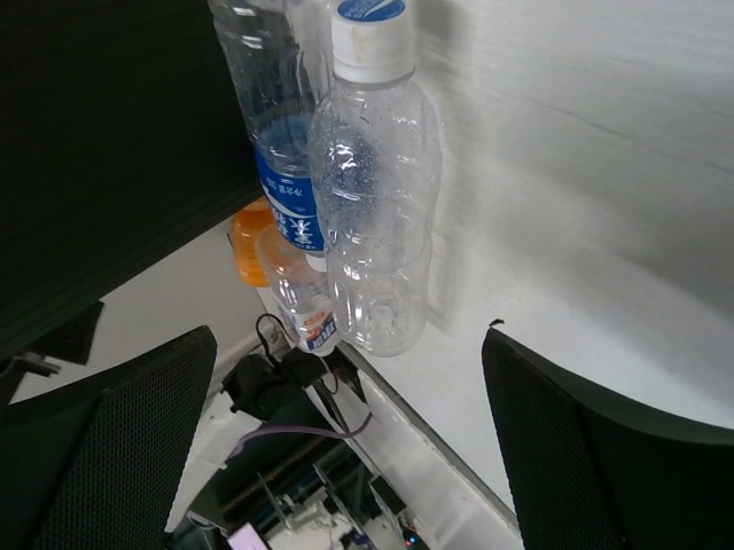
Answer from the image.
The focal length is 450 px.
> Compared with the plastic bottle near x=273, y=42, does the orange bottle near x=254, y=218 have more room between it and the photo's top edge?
yes
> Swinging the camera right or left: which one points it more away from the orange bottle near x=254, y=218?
right
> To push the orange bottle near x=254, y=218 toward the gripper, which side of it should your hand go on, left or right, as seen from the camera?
left
